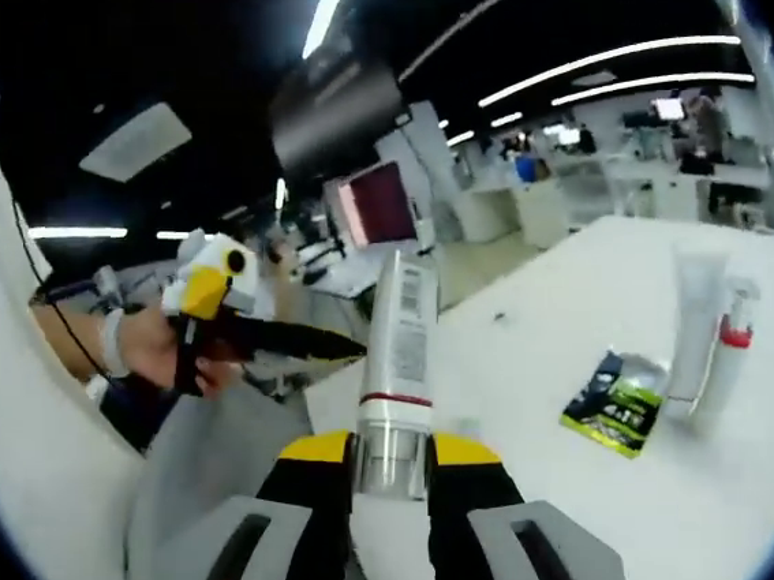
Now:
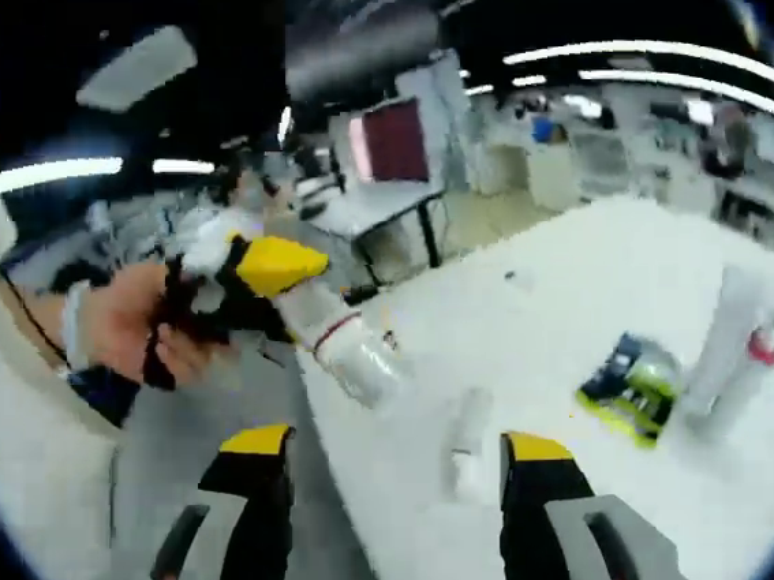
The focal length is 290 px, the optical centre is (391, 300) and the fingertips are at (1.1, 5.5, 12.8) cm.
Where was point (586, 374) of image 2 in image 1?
[569, 396]
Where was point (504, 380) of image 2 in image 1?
[493, 411]
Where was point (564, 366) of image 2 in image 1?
[549, 390]
